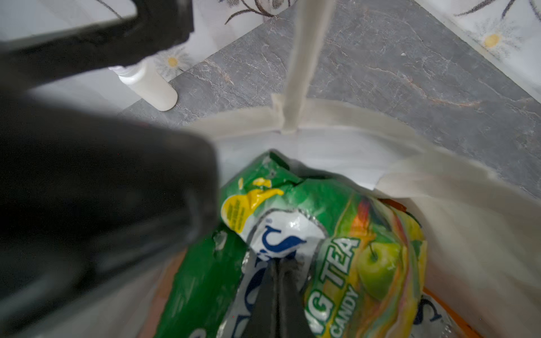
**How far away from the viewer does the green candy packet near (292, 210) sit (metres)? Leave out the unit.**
0.082

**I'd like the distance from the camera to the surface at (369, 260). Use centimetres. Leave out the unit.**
8.3

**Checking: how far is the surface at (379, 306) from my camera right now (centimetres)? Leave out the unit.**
8.1

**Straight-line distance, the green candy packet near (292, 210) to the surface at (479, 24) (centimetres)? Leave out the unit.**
49.7

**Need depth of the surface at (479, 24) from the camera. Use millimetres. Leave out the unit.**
336

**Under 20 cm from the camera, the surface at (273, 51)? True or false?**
false

